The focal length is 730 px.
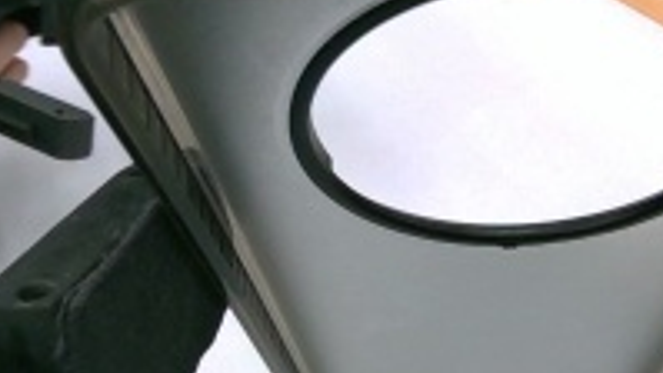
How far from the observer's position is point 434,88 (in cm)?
47.5

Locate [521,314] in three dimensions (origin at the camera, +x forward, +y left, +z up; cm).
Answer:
(9.8, -2.6, -1.8)

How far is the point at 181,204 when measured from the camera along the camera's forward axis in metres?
0.077

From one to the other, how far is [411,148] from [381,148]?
0.060 ft

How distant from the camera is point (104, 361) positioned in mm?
76

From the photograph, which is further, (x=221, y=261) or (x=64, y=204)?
(x=64, y=204)

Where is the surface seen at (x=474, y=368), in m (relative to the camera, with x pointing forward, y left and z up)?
(0.123, -0.025, -0.031)

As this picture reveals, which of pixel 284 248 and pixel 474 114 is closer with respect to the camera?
pixel 284 248

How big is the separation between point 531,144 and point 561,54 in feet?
0.328

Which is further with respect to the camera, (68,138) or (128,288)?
(68,138)

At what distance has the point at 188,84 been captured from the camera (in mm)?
63

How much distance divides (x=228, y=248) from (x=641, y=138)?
38.2 centimetres

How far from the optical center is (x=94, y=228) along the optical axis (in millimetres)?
80

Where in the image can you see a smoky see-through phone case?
[548, 154]

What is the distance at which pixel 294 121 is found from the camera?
0.068 meters

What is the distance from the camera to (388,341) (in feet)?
0.364

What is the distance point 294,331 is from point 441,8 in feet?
1.570

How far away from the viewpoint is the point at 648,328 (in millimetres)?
100
